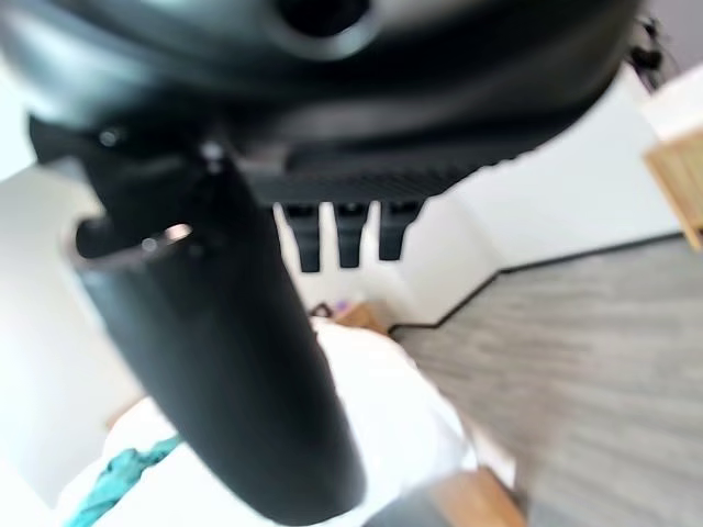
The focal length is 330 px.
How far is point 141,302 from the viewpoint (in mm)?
62

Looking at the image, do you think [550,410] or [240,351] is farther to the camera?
[550,410]

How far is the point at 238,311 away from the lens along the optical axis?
2.81 inches

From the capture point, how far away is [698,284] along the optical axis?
1.119 metres

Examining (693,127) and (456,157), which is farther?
(693,127)

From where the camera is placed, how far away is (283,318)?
0.080 meters

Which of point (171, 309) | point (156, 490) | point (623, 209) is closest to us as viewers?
point (171, 309)

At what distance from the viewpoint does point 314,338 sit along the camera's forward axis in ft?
0.300

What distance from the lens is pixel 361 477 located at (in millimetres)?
113

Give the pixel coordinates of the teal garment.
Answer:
[114, 481]

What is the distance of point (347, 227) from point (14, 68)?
91 mm

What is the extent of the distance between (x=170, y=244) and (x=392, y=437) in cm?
73.6

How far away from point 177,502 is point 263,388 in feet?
2.549

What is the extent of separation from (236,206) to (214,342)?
0.095 feet

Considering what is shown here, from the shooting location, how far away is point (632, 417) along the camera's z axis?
0.873 meters

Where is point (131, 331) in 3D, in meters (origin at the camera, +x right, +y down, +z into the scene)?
(-0.042, 0.011, 0.065)

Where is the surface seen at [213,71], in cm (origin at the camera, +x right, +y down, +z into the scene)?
(-1.9, -2.8, 4.6)

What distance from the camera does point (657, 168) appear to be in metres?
1.287
